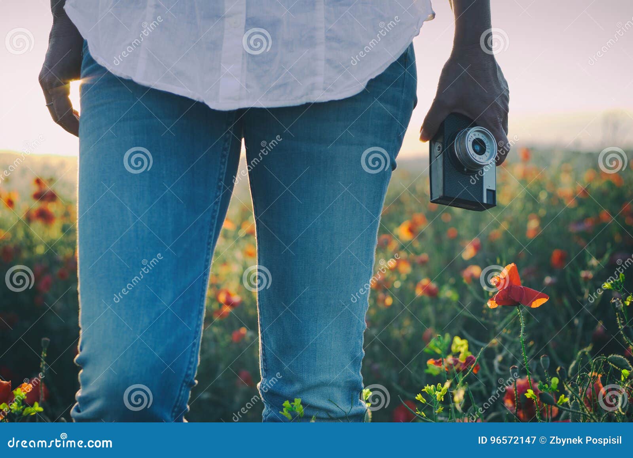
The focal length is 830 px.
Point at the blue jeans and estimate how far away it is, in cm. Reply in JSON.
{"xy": [183, 222], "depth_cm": 77.5}
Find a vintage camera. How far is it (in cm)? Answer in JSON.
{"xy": [463, 165], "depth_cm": 91.0}
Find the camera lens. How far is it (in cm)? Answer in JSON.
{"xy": [474, 148], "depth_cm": 89.7}
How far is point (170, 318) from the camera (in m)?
0.753
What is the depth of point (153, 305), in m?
0.740
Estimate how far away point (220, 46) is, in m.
0.775
